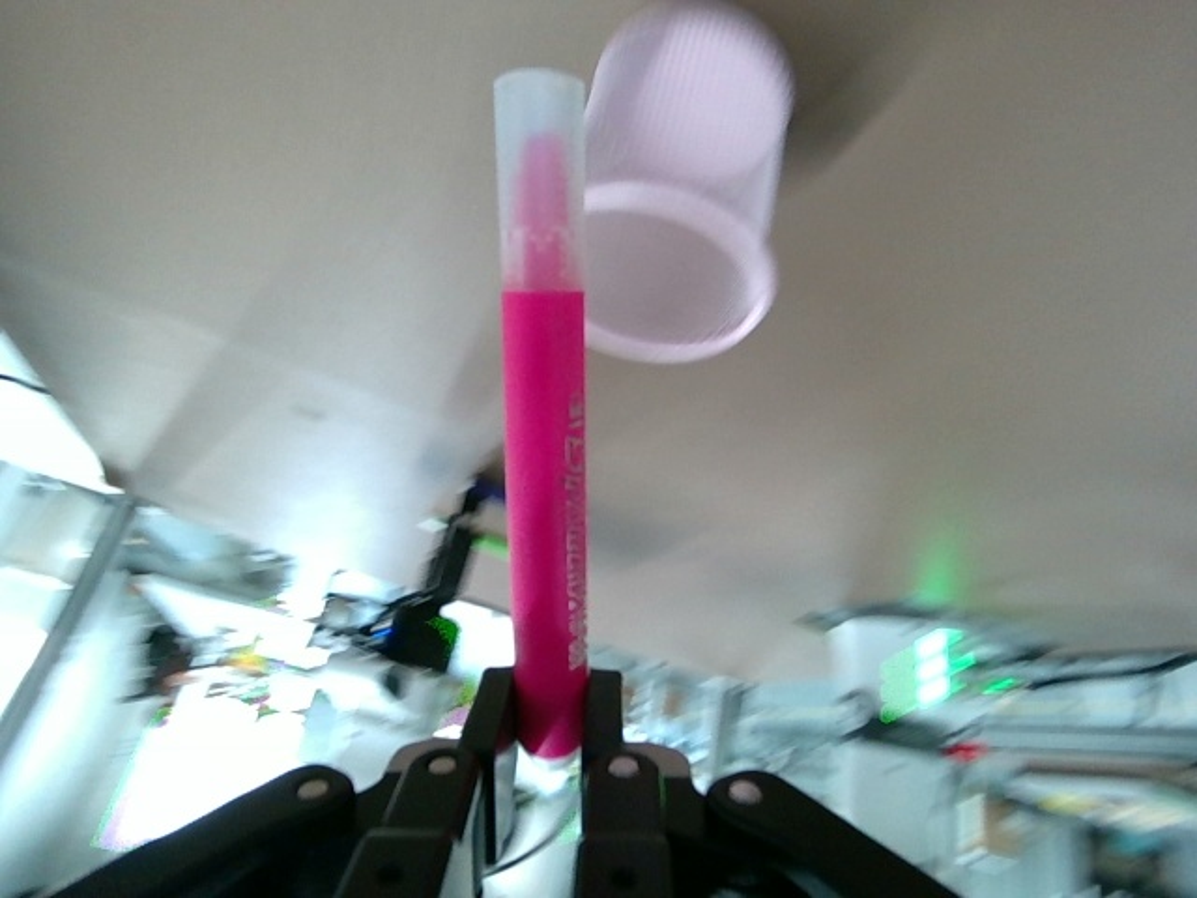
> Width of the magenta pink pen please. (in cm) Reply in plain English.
I'd say 1.5 cm.
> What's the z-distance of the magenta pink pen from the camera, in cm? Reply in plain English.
Depth: 13.1 cm.
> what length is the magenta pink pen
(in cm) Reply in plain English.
Best guess, 14.3 cm.
